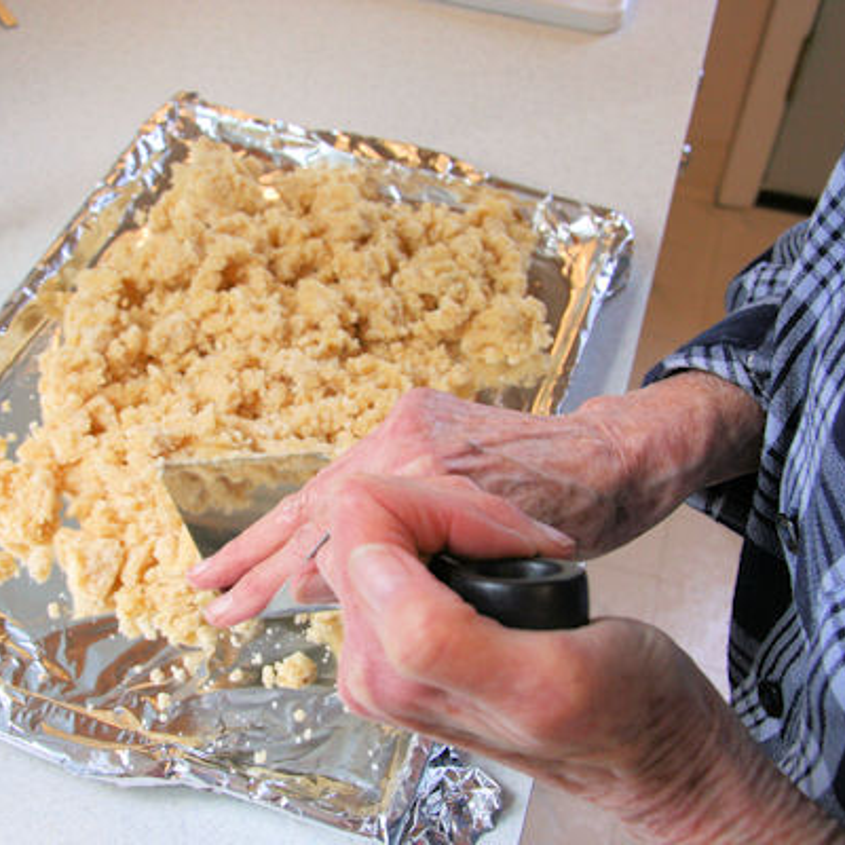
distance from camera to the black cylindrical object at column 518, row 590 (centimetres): 54.5
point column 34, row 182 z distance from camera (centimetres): 93.1
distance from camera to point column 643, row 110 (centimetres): 100.7
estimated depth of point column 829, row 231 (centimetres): 65.8
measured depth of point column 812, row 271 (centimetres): 66.9
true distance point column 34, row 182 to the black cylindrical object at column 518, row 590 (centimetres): 49.8
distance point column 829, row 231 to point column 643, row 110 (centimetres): 36.9
